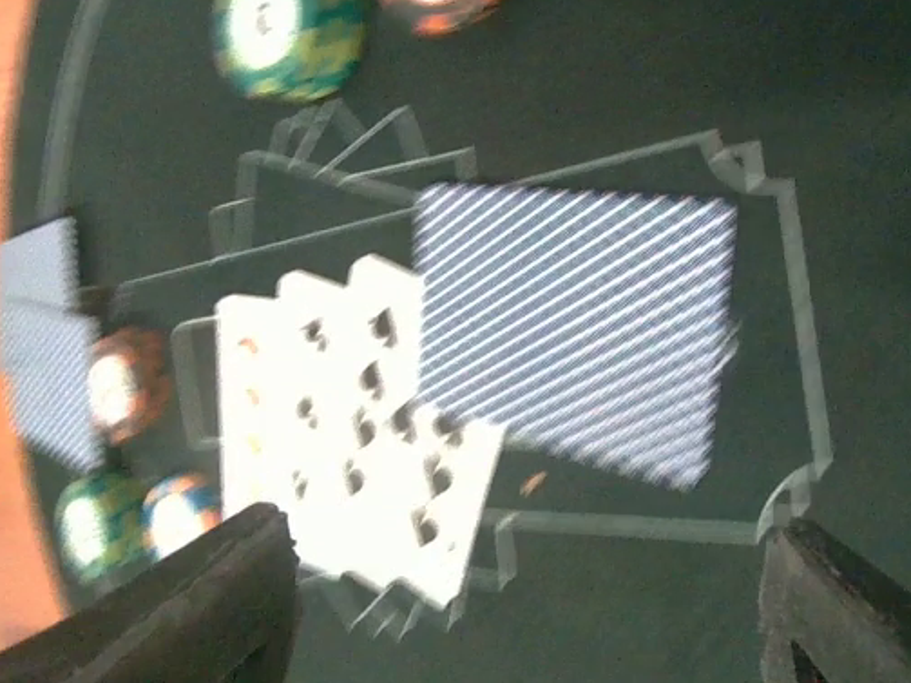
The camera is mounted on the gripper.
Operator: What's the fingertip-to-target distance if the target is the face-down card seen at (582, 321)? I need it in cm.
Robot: 8.2
